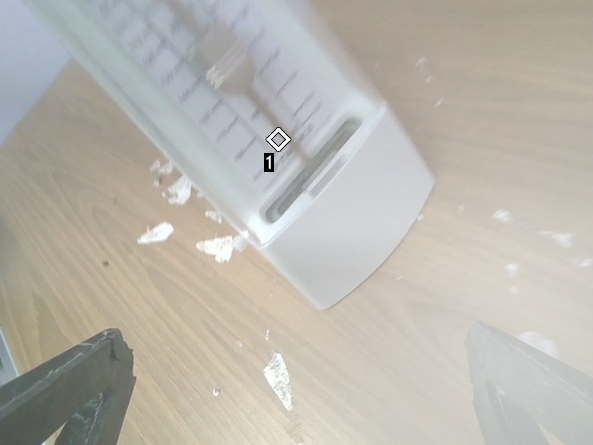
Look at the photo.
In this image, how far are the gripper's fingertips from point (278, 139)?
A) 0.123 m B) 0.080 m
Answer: B)
